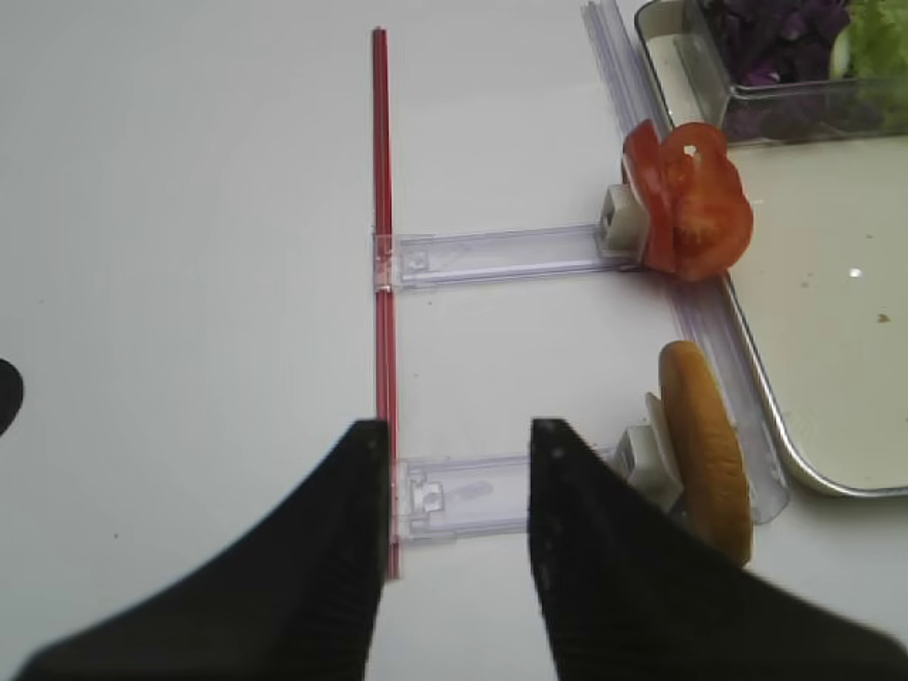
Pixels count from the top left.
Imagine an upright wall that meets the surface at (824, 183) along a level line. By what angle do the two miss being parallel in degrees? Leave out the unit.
89
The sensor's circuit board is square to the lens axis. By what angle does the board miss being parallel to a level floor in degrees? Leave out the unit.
30
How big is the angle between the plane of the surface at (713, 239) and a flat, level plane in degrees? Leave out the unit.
40
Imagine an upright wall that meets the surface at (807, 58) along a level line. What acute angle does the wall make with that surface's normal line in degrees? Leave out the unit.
21
